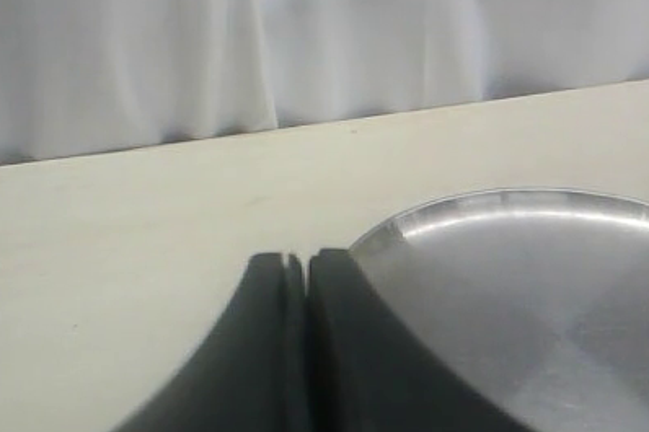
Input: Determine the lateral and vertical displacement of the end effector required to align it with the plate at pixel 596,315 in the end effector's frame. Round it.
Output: 16 cm right / 17 cm down.
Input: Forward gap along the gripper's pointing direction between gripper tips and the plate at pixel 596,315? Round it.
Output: Roughly 27 cm.
